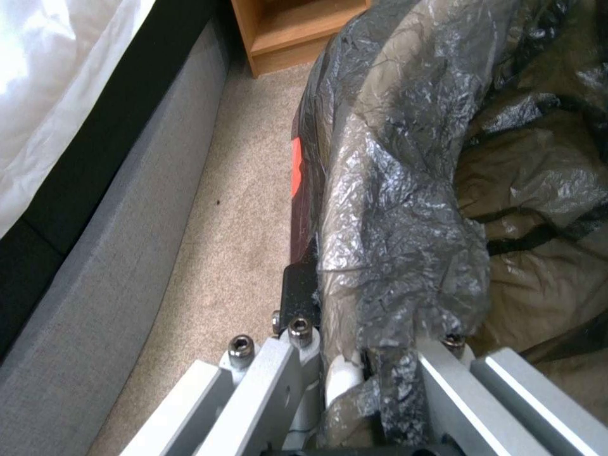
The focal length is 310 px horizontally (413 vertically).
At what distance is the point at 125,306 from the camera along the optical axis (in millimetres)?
551

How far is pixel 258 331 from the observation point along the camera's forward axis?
1.811 feet

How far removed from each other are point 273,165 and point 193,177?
0.669ft

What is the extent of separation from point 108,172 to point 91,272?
5.43 inches

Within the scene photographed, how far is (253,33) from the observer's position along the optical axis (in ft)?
3.310

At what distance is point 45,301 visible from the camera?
0.445m

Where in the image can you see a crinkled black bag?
(405,190)

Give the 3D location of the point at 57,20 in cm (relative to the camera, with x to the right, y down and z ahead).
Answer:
(-32.9, -21.1, 41.1)

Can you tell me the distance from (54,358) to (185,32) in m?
0.601

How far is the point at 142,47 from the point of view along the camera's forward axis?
0.604m

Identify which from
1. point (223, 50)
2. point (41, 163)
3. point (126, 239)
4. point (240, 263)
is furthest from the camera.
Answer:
point (223, 50)

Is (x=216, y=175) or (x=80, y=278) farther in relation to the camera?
(x=216, y=175)

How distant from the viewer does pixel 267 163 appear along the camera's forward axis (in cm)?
78.2

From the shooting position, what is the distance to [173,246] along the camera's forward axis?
2.236 ft

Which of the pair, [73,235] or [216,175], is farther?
[216,175]

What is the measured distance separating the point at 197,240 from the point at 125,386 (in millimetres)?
256

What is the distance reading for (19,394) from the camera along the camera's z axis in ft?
1.357

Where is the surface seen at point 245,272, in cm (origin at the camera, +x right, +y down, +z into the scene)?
(-11.6, 6.5, 62.5)
